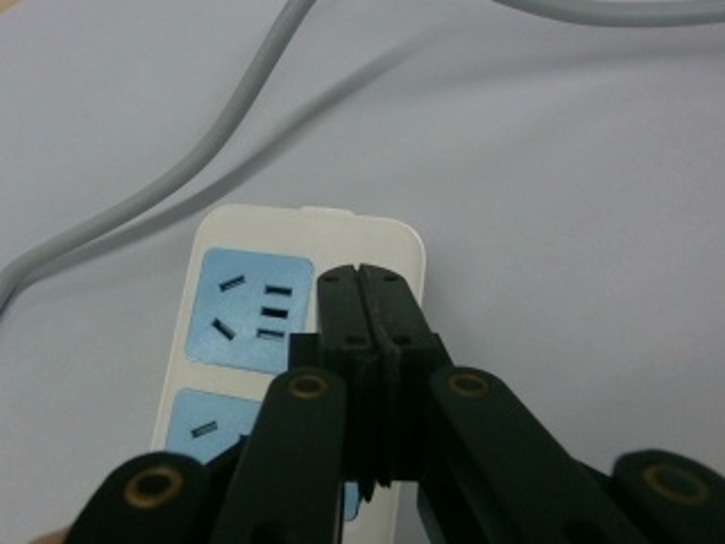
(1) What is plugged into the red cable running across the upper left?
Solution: The cable there is grey, not red.
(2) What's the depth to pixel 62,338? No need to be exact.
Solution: 175 mm
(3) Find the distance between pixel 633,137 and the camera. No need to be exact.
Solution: 175 mm
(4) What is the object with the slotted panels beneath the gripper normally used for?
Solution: It is used to supply electricity to several plugged-in devices.
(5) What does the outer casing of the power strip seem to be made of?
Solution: Hard plastic
